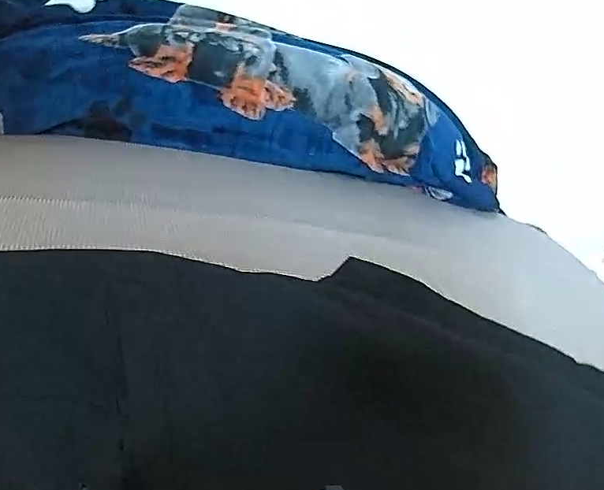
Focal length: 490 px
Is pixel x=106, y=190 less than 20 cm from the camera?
Nope

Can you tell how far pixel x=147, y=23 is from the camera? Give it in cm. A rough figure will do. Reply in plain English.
Looks like 53 cm.

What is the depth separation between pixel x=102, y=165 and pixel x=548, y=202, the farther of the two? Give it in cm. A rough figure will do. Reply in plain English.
Around 57 cm, I think.

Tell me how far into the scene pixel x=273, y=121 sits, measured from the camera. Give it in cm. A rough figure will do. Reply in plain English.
Roughly 54 cm.

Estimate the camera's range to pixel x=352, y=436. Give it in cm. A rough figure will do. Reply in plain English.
I'd say 19 cm.

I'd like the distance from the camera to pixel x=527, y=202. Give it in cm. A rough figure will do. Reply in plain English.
Close to 96 cm.

